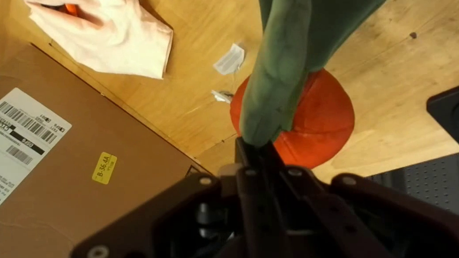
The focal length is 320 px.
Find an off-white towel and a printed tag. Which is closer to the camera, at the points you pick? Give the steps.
Off-white towel: pixel (115, 38), depth ≈ 39.0 cm
Printed tag: pixel (107, 160), depth ≈ 50.5 cm
Comparison: 39.0 < 50.5
Closer: off-white towel
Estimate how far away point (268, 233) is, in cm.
8.6
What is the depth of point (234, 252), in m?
0.086
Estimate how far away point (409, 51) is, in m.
0.302
